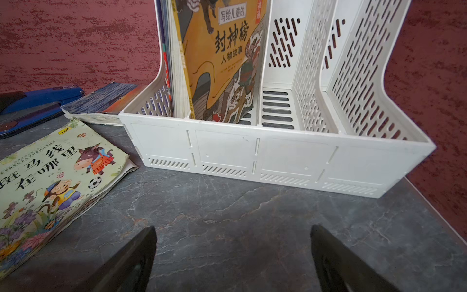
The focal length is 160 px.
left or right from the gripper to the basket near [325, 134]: right
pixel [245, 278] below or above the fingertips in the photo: below
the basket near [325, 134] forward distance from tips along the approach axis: 87 millimetres
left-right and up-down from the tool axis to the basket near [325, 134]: 87 millimetres to the right / 23 millimetres up
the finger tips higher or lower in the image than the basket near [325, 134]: lower
